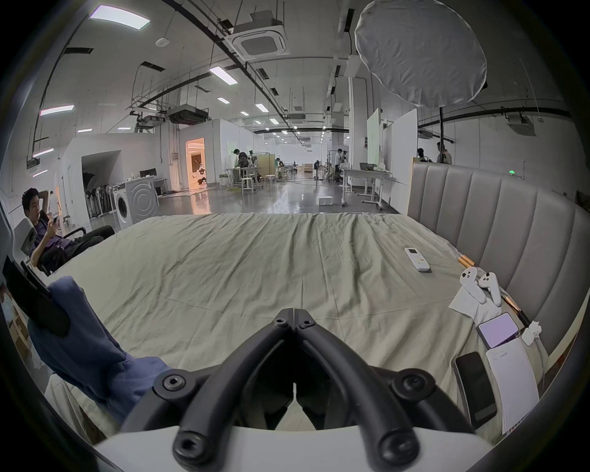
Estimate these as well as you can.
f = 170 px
Prompt: Distance of the spot at (313, 211) from the lens, in m? Tell me briefly.
Response: It's 3.0 metres away.

Prompt: Distance of the spot at (391, 200) from the lens, in m? Tell me briefly.
Response: It's 3.1 metres away.

Prompt: Distance of the spot at (255, 126) from the lens, in m? Tell me briefly.
Response: It's 6.7 metres away.

Prompt: Distance of the spot at (435, 238) from the lens, in m? Tell me briefly.
Response: It's 0.6 metres away.

Prompt: Distance of the spot at (422, 140) from the lens, in m? Tell me briefly.
Response: It's 6.5 metres away.

Prompt: Distance of the spot at (384, 139) from the lens, in m? Tell me briefly.
Response: It's 3.3 metres away.

